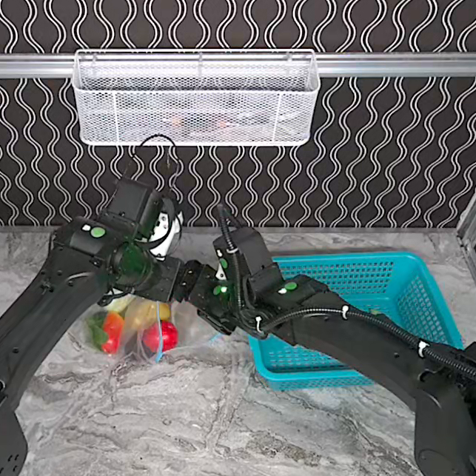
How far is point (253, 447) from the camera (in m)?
0.92
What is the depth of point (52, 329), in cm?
55.2
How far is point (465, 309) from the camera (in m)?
1.11
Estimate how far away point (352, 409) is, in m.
0.96
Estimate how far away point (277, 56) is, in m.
0.96
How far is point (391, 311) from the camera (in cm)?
108.9
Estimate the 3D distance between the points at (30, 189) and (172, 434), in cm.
61.7
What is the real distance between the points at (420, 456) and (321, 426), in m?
0.40
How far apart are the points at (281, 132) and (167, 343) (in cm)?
40.5
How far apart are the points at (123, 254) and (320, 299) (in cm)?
24.1
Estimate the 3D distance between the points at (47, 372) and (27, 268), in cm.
25.8
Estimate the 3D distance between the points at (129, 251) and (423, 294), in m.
0.64
